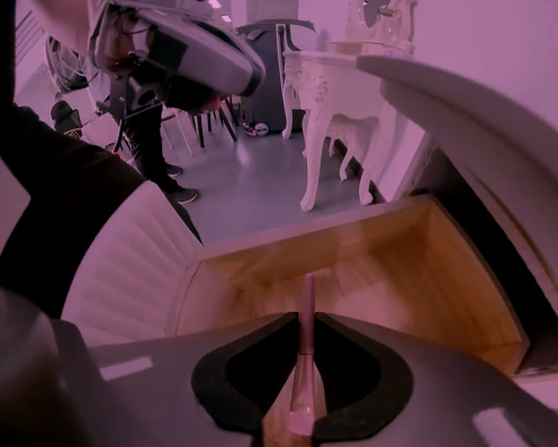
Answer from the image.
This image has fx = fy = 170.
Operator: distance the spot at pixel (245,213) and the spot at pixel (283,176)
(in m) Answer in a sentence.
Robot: A straight line from the spot at pixel (245,213) to the spot at pixel (283,176) would be 0.421 m long.
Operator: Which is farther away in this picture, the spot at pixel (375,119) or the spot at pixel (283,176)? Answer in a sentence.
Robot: Of the spot at pixel (375,119) and the spot at pixel (283,176), the one farther from the camera is the spot at pixel (283,176).
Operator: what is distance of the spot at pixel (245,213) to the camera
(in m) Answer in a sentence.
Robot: From where the picture was taken, the spot at pixel (245,213) is about 1.066 m away.
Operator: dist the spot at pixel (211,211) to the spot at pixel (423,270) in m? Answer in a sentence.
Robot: The estimated distance from the spot at pixel (423,270) to the spot at pixel (211,211) is 1.151 m.
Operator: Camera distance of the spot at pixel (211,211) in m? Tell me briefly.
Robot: The depth of the spot at pixel (211,211) is 1.119 m.
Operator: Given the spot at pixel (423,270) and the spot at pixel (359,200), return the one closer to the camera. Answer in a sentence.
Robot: The nearer to the camera, of the spot at pixel (423,270) and the spot at pixel (359,200), is the spot at pixel (423,270).
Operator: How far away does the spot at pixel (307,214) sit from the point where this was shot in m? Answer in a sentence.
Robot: Measured from the camera, the spot at pixel (307,214) is 0.993 m away.
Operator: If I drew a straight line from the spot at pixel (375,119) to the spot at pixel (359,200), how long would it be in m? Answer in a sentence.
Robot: The distance of the spot at pixel (375,119) from the spot at pixel (359,200) is about 0.514 m.
